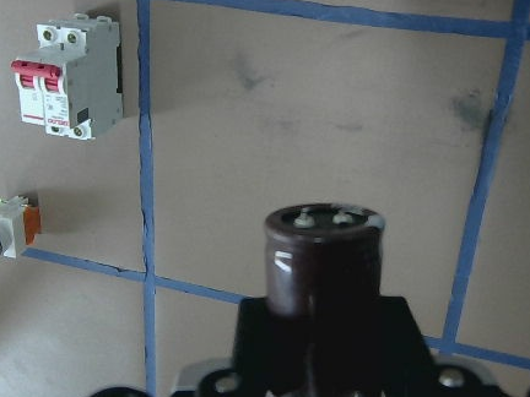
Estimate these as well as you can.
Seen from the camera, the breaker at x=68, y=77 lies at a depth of 34.9 centimeters.
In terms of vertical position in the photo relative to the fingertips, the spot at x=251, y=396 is further down.
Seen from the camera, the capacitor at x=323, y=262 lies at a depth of 13.3 centimeters.
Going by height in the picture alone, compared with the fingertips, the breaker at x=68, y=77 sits higher.
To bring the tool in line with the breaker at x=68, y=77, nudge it left.
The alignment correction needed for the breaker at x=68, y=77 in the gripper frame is 14.1 centimeters left and 6.9 centimeters up.
